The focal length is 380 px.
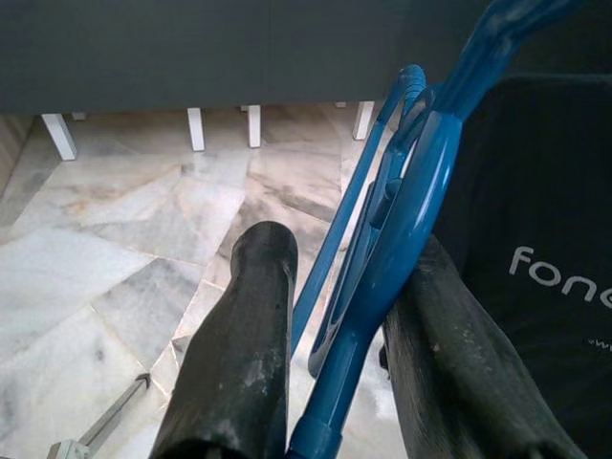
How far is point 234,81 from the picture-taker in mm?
1007

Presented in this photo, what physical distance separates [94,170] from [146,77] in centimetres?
35.0

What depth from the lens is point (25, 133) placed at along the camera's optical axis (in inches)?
45.67

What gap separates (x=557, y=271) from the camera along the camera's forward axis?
0.354m

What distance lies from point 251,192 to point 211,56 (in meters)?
0.375

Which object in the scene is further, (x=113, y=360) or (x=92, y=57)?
(x=92, y=57)

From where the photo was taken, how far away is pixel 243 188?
114.0cm

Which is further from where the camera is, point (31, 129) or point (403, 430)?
point (31, 129)

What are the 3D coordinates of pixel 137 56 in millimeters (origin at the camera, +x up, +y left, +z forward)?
(409, 401, 900)

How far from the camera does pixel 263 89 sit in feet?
3.432

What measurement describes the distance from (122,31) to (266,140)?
55.5 centimetres

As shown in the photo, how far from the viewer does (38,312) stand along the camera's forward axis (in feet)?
2.669

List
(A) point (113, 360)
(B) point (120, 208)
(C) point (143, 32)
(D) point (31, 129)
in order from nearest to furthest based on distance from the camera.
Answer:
(A) point (113, 360), (C) point (143, 32), (B) point (120, 208), (D) point (31, 129)

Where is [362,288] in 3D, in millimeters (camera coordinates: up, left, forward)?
(-11, -11, 74)

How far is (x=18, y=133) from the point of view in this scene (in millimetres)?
1124

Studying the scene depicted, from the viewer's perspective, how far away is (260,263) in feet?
0.255

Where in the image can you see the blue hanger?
(382, 269)

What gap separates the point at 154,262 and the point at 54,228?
0.284 m
